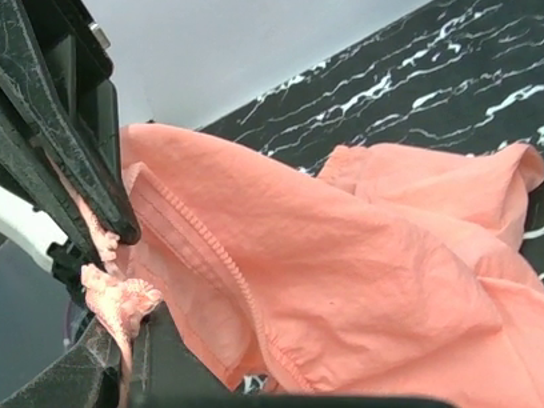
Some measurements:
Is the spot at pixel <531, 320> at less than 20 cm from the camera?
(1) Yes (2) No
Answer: (2) No
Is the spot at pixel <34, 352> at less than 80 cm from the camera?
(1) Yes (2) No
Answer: (1) Yes
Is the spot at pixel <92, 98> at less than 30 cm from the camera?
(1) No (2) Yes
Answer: (2) Yes
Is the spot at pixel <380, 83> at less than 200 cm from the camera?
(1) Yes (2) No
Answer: (1) Yes
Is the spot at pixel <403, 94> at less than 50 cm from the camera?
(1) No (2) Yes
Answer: (1) No
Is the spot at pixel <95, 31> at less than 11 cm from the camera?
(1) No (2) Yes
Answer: (1) No
